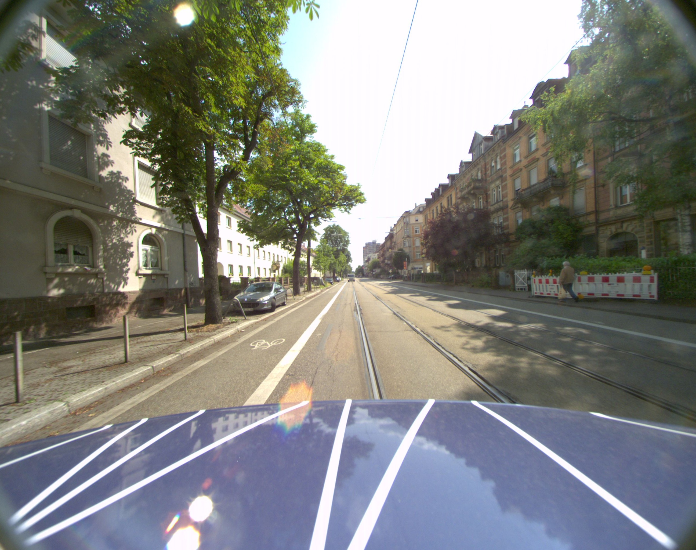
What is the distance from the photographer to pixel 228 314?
452 inches

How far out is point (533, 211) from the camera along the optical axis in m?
23.2

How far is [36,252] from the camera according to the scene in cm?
682

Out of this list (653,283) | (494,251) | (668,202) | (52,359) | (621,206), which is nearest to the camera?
(52,359)

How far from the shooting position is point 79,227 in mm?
8037

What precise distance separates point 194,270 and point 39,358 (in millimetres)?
8671

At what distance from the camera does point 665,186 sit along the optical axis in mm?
9606

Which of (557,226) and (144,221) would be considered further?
(557,226)

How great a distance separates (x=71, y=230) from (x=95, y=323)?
122 inches

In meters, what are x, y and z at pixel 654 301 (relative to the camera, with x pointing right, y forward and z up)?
(11.24, 8.99, -0.88)

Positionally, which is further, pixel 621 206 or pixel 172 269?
pixel 621 206

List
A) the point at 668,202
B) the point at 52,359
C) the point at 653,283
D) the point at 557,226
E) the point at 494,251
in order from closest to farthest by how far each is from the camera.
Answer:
1. the point at 52,359
2. the point at 653,283
3. the point at 668,202
4. the point at 557,226
5. the point at 494,251

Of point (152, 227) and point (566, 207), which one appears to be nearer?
point (152, 227)

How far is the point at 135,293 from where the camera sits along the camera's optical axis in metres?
9.87

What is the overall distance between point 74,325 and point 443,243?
27.3 m

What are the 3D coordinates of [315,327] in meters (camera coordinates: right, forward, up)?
(-1.15, 8.30, -1.67)

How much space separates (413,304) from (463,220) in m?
15.2

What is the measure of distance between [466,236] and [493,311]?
16490mm

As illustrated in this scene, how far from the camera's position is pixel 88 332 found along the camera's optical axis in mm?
8000

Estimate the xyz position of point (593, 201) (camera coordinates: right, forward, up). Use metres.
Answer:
(17.28, 17.35, 5.38)

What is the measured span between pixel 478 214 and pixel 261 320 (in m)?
22.8

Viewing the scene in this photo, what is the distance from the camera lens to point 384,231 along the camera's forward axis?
39887 millimetres

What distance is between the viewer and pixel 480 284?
21.7m
